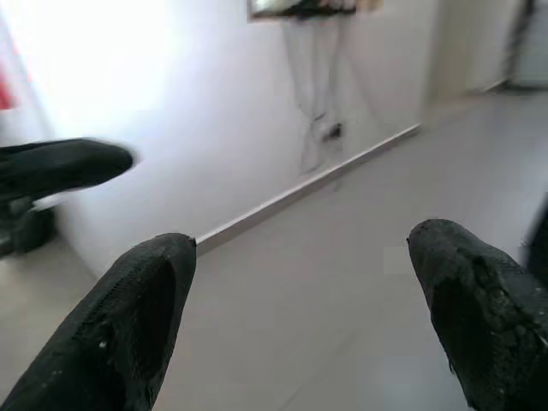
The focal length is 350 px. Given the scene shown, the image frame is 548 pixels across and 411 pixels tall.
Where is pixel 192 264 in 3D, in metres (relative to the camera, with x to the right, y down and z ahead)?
(-0.023, 0.017, 0.097)

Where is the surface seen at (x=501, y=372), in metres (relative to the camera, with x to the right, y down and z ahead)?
(0.041, 0.031, 0.063)

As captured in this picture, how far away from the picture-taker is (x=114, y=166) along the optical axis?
20.5 centimetres

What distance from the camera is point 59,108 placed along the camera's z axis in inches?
35.31

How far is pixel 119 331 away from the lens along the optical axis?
0.063 meters

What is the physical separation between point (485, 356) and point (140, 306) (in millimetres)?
67

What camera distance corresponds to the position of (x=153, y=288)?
7.3cm

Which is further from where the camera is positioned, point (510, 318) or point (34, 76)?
point (34, 76)

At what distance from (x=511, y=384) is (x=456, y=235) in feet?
0.107

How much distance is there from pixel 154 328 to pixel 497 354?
0.067 m

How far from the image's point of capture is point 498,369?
2.50 inches

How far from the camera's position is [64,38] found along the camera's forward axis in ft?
2.810

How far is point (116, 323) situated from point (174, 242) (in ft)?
0.085

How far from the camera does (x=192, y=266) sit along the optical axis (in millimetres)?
97

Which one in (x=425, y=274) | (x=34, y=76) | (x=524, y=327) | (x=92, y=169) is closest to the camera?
(x=524, y=327)

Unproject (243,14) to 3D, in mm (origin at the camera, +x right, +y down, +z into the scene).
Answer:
(-97, -605, 1120)

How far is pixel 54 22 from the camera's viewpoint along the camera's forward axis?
83.7cm

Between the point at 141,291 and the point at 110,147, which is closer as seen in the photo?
the point at 141,291

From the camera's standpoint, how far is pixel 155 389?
0.248ft

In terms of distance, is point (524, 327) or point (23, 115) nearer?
point (524, 327)

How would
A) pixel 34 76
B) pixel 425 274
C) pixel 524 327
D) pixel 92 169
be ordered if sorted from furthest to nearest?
pixel 34 76 → pixel 92 169 → pixel 425 274 → pixel 524 327
